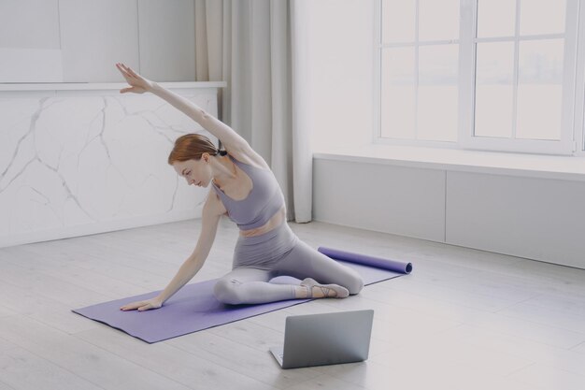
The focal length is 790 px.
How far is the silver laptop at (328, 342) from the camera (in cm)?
245.7
